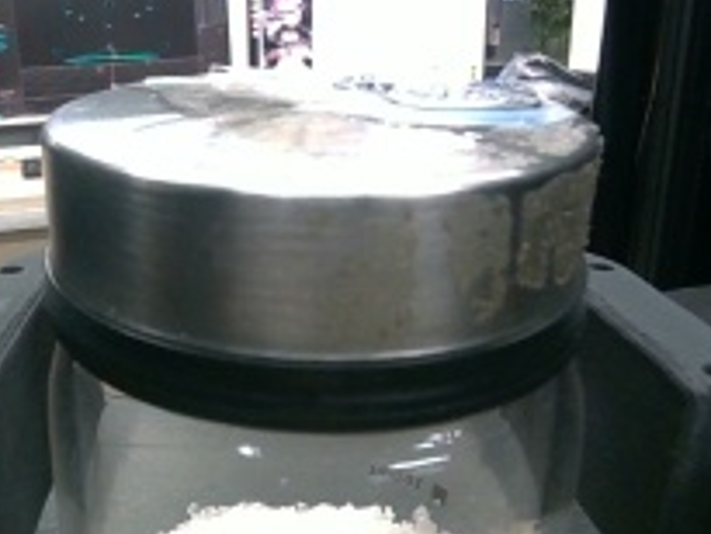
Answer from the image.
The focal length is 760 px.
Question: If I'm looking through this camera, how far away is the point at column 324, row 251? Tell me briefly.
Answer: About 6.2 cm from the camera.

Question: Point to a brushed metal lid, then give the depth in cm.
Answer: column 320, row 216, 6.2 cm

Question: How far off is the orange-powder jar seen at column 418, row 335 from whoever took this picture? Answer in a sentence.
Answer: I can't spot any orange-powder jar.

